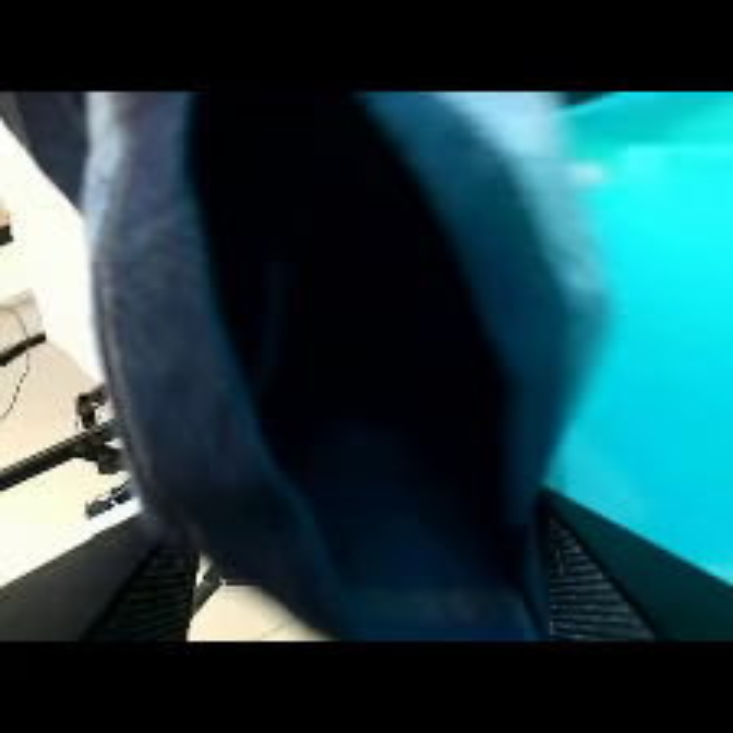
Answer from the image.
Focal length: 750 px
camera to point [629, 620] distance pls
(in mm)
roughly 128 millimetres
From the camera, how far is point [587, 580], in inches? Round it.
roughly 6 inches
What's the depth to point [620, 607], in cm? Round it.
roughly 13 centimetres
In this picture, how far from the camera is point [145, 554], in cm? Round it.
roughly 14 centimetres
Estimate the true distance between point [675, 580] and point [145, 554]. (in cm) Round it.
roughly 9 centimetres
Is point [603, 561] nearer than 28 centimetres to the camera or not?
yes
